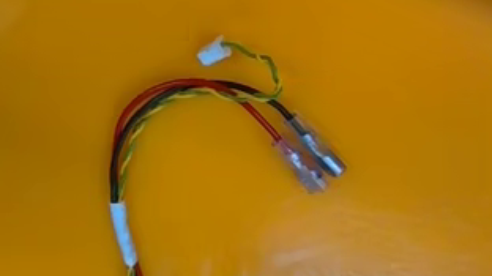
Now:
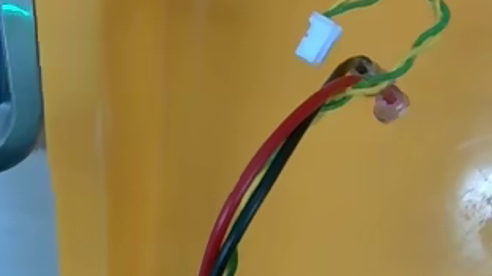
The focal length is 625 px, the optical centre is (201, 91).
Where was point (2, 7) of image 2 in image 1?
out of view
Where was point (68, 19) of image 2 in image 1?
out of view
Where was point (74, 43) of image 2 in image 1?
out of view
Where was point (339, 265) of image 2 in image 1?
out of view
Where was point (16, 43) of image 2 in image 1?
out of view
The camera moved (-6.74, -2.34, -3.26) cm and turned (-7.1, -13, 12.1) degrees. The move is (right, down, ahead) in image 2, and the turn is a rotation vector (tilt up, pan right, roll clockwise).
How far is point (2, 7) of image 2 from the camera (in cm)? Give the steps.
Match in image 1: out of view, so can't triangulate
Estimated depth ~ 18.6 cm
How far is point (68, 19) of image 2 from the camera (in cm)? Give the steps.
Match in image 1: out of view, so can't triangulate
Estimated depth ~ 14.4 cm
